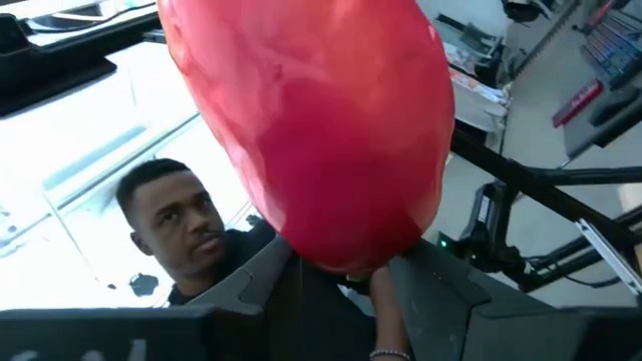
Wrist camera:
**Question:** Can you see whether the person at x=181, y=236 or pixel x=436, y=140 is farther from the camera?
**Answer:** The person at x=181, y=236.

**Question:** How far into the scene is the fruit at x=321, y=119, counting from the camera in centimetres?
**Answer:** About 6.6 cm.

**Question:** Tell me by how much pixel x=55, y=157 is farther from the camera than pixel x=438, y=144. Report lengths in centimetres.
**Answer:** About 219.7 cm.

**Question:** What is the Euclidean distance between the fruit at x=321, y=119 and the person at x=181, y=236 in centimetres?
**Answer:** About 60.9 cm.

